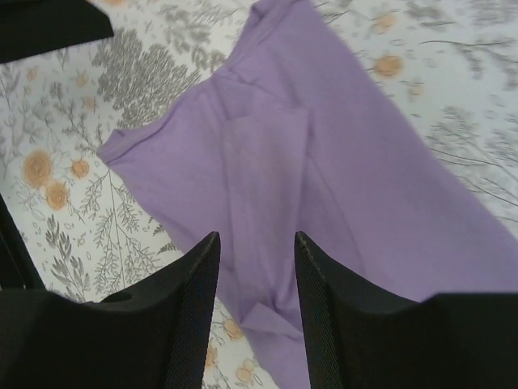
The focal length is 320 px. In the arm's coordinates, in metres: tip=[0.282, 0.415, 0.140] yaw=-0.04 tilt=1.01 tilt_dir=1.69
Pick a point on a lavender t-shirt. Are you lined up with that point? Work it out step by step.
Lavender t-shirt: pixel (286, 143)
Where the gripper would land if lowered vertically: (294, 237)
Gap right in the picture ≈ -0.005 m
Gap up in the picture ≈ 0.079 m
Picture right, in the arm's axes = (cos(yaw), sin(yaw)) = (cos(-0.04), sin(-0.04)) = (0.999, -0.040)
Picture up, in the arm's axes = (-sin(yaw), cos(yaw)) = (0.040, 0.999)
Move = gap right × picture right + gap up × picture up = -0.005 × (0.999, -0.040) + 0.079 × (0.040, 0.999) = (-0.002, 0.079) m
Target = tip + move = (0.282, 0.415) + (-0.002, 0.079) = (0.280, 0.494) m
Distance to move = √((-0.002)² + 0.079²) = 0.079 m
Lined up (within 0.02 m)? 0.079 ≥ 0.02, so no
